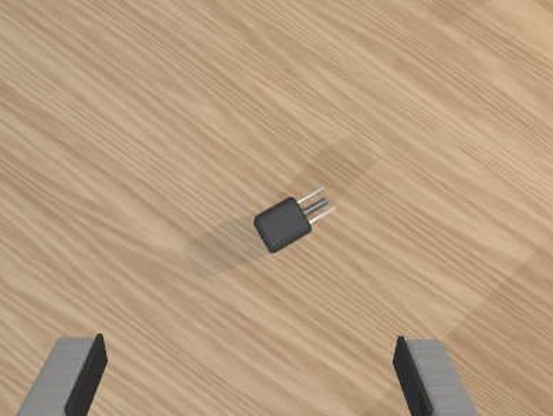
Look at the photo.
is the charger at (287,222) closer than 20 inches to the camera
Yes
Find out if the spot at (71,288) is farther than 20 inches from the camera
No
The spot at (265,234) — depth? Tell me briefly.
Depth: 9.1 inches.
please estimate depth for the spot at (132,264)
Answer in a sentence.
Its depth is about 10.3 inches.
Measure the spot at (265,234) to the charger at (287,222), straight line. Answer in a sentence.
It's about 0.5 inches.
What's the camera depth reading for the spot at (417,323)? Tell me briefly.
Approximately 10.5 inches.
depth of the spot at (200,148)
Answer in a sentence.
Its depth is about 10.7 inches.
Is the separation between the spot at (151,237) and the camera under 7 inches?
No
